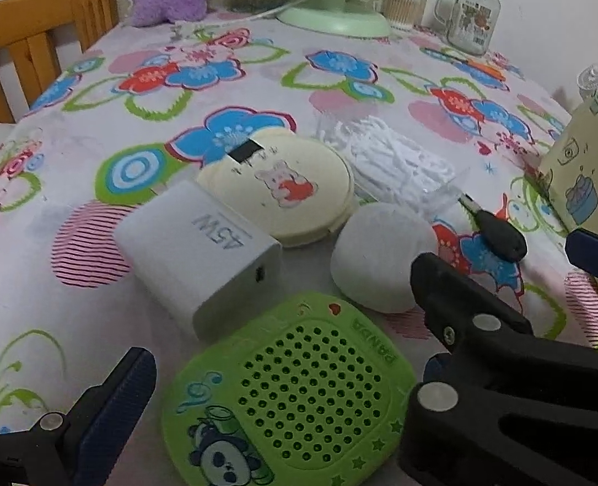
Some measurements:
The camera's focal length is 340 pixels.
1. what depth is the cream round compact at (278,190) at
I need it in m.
0.167 metres.
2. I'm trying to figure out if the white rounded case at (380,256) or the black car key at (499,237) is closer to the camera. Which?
The white rounded case.
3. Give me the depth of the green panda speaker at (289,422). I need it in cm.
10.4 centimetres.
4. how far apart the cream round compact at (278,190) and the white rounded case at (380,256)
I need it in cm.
6.2 centimetres.
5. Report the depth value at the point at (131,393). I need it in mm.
84 millimetres.
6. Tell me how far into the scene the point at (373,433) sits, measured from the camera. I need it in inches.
4.1 inches.
